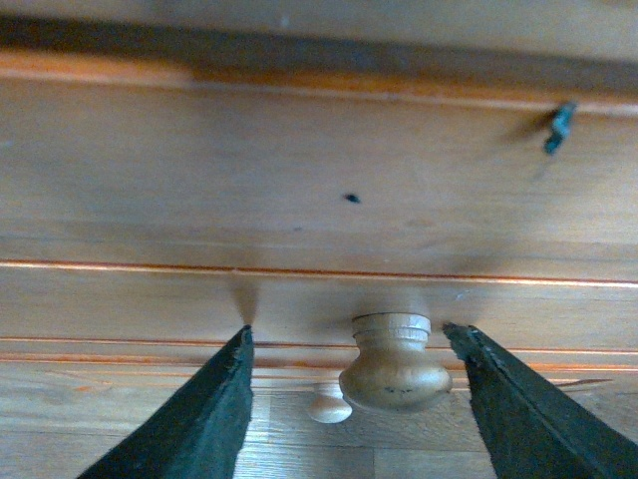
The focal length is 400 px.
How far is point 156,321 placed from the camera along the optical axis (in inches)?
3.91

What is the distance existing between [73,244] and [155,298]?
2.4cm

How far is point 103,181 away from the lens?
49mm

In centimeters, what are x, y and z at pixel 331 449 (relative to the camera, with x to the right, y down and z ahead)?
(1.1, 19.9, 38.2)

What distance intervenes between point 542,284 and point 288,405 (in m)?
0.364

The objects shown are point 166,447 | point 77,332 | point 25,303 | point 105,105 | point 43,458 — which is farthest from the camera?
point 43,458

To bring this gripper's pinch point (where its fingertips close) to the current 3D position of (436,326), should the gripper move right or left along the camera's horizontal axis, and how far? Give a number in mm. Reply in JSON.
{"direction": "right", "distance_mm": 22}

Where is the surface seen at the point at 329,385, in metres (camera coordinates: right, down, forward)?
(0.005, 0.080, 0.223)

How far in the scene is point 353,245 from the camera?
6.1 centimetres

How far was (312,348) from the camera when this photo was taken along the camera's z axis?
129 mm

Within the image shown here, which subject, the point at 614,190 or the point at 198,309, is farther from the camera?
the point at 198,309

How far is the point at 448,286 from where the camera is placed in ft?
0.251

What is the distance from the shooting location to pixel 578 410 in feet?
0.224

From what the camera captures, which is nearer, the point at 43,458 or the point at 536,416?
the point at 536,416

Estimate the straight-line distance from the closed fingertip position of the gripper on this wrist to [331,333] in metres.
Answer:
0.011

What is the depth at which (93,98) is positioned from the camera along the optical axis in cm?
3.7

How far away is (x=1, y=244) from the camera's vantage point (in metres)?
0.062

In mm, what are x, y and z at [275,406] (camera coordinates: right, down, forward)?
(-44, 162, 395)

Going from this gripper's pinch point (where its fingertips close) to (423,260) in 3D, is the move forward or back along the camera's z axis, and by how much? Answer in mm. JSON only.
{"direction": "back", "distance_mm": 35}

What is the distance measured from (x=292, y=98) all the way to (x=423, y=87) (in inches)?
0.47

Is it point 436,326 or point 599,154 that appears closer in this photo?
point 599,154

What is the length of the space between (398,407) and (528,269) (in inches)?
1.57

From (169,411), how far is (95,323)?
0.152ft

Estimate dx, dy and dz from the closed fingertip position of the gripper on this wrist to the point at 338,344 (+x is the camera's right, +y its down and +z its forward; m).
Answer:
(-0.002, 0.009, 0.023)

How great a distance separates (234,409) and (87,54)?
0.228ft

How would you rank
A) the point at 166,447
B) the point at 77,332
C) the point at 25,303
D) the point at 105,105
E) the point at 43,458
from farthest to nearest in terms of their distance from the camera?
the point at 43,458, the point at 77,332, the point at 25,303, the point at 166,447, the point at 105,105

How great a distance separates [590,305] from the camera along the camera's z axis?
85mm
